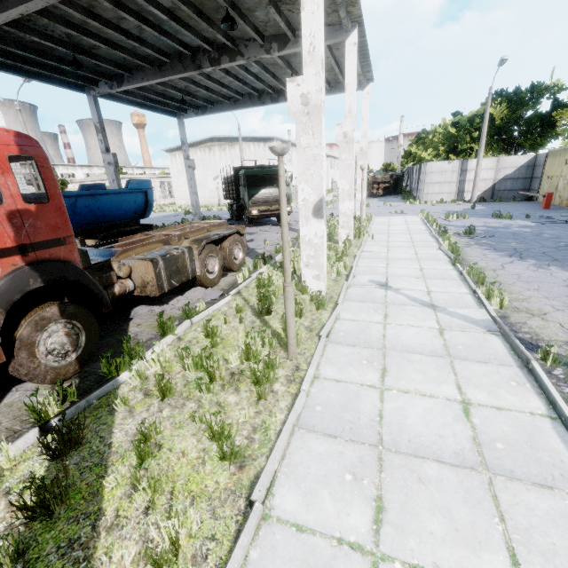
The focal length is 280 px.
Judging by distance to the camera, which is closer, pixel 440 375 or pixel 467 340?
pixel 440 375

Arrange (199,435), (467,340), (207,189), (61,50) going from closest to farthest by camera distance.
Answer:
(199,435), (467,340), (61,50), (207,189)

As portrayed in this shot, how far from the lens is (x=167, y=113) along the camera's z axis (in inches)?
784

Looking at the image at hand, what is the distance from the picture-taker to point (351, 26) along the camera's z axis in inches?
397

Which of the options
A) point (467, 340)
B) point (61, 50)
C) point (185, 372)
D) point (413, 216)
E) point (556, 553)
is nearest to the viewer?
point (556, 553)

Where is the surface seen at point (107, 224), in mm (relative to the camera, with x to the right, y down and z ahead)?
(-6930, -2357, 11172)

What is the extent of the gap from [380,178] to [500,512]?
40.2 metres

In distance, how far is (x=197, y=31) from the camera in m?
10.8

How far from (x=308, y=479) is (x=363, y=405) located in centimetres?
126

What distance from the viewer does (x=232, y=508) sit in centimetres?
265

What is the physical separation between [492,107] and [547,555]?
3322 cm

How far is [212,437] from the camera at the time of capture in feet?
10.9

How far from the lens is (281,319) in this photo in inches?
227

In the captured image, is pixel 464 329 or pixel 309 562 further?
pixel 464 329

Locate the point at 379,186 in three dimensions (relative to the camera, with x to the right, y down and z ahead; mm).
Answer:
(13165, -13409, 39188)

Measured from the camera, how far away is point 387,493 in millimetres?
2689

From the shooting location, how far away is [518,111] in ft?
73.4

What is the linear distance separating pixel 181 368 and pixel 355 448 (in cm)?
300

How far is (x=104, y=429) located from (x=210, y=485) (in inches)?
68.8

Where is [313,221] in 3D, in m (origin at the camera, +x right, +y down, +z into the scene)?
(0.72, -1.51, 6.84)

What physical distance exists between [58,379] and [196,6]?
11.6 m

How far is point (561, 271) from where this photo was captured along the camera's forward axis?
799 centimetres

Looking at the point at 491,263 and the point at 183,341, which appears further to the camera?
the point at 491,263
